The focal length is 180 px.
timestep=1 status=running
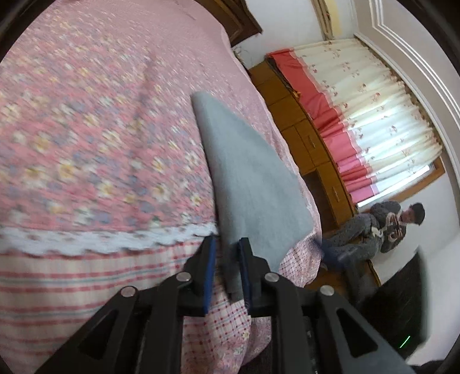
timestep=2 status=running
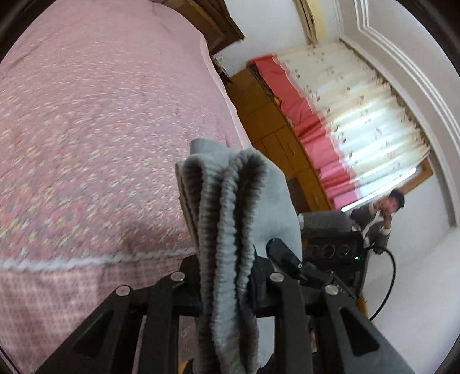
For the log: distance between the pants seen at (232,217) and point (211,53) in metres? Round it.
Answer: 2.4 m.
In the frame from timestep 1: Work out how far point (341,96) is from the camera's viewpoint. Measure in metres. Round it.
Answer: 1.7 m.
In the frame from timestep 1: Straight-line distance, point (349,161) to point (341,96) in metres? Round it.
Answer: 0.8 m.
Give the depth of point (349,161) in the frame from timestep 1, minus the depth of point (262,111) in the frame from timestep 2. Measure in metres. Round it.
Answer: -0.3 m.
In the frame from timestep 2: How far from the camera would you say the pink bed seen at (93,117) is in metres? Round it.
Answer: 0.2 m.
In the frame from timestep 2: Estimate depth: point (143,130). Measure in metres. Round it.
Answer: 0.3 m.
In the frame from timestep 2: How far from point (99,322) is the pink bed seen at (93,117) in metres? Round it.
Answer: 0.3 m.
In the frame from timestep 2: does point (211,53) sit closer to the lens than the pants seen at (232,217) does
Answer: No.
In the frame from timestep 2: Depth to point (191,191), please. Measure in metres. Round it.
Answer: 0.1 m.
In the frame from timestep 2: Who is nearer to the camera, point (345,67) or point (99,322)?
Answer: Point (99,322).
